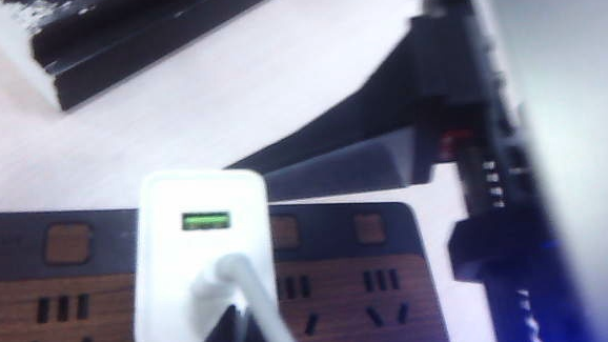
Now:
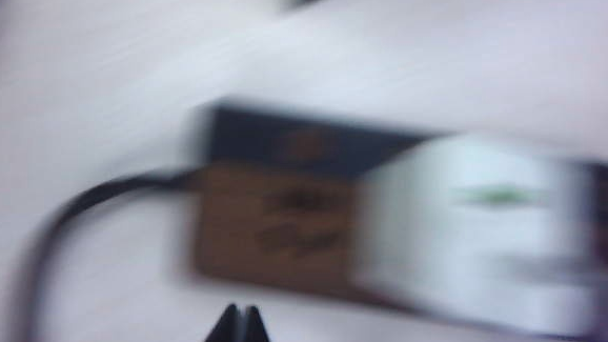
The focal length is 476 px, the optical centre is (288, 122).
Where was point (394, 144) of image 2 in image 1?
hidden
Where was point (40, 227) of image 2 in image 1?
out of view
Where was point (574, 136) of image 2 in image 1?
hidden
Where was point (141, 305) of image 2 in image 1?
out of view
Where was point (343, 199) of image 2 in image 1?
[116, 285]
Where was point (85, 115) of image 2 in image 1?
out of view
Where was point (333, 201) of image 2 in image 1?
[105, 290]
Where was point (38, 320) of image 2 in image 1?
out of view
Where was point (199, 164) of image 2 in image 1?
out of view
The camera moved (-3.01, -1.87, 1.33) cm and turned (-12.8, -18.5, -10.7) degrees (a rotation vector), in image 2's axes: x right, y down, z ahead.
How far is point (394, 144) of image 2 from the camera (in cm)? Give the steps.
Same point in image 1: hidden, so can't triangulate
Depth by eye ≈ 19.0 cm
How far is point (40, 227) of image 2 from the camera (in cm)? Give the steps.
Same point in image 1: out of view, so can't triangulate
Depth by eye ≈ 20.2 cm
